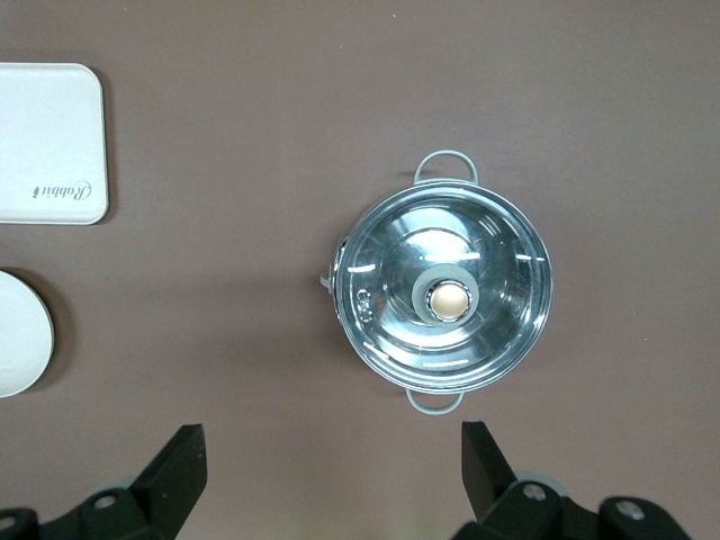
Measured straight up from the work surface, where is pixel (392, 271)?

~3.8 cm

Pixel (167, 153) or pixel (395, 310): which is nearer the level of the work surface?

Pixel (167, 153)

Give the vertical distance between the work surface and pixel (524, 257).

~9.6 cm

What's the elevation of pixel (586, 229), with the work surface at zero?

~0.0 cm

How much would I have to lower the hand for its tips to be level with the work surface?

~46.1 cm

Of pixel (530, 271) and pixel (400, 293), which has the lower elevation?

Pixel (400, 293)

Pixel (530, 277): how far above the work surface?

~9.7 cm

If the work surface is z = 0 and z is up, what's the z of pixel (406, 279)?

~4.3 cm

